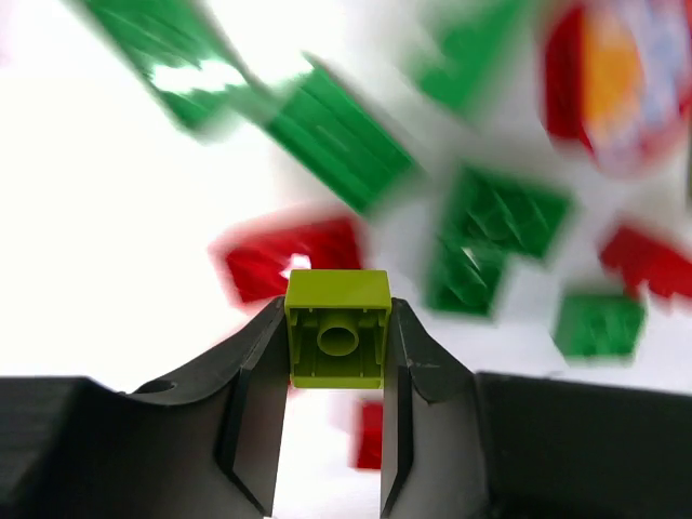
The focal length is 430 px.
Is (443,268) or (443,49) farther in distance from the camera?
(443,268)

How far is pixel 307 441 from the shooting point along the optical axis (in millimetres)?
260

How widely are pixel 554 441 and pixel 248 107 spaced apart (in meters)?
0.173

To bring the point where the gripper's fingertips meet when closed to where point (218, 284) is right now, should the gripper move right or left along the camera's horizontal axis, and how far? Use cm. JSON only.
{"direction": "left", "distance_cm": 5.7}

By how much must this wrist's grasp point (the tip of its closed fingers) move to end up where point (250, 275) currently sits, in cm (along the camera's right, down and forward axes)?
(-3.7, -1.1, 4.3)

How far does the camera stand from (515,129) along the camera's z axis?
17.9 cm

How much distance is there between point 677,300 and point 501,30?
140 mm

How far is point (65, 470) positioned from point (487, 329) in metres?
0.214

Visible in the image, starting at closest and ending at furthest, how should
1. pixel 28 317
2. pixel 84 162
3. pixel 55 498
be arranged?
pixel 55 498 → pixel 84 162 → pixel 28 317

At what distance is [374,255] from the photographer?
0.671 feet

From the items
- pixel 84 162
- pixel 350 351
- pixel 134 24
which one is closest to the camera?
pixel 350 351

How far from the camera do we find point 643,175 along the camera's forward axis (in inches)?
7.38

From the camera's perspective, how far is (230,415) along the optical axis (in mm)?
61

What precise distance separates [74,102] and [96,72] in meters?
0.016

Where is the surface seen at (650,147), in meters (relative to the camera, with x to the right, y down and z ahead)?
(0.110, -0.042, 0.152)

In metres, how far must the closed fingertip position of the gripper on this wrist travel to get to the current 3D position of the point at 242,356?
0.059

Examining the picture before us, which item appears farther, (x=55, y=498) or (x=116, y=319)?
(x=116, y=319)

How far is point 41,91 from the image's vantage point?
0.563 ft

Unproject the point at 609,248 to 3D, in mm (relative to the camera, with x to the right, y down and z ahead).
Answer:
(126, -7, 202)

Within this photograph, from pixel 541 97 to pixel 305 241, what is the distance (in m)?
0.115

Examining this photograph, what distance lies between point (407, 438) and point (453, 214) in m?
0.163

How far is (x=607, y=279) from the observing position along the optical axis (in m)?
0.210

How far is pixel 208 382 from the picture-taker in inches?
3.04

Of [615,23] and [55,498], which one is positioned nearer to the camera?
[55,498]

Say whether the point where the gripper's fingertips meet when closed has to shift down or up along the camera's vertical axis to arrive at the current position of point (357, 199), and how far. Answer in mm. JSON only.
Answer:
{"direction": "up", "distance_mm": 44}

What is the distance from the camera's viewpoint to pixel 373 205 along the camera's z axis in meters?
0.186

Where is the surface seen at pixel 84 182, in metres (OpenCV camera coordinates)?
(-0.117, -0.036, 0.188)
